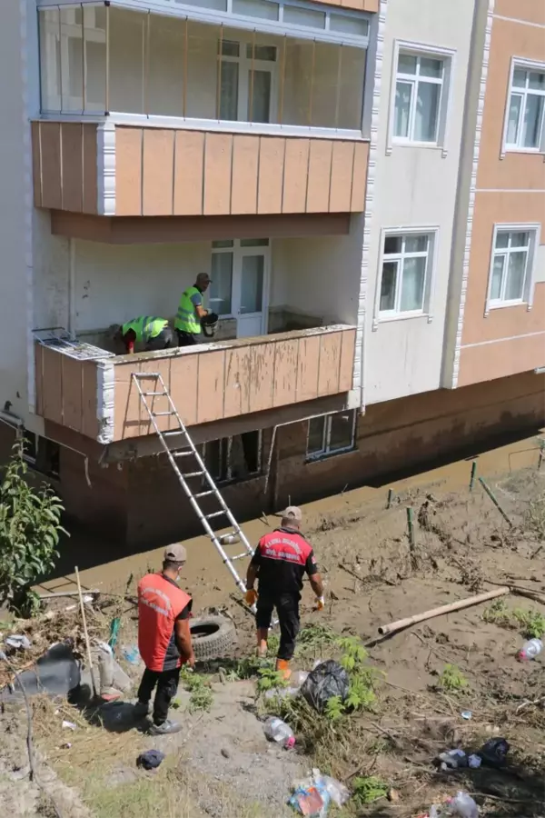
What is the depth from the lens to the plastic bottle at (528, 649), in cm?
921.9
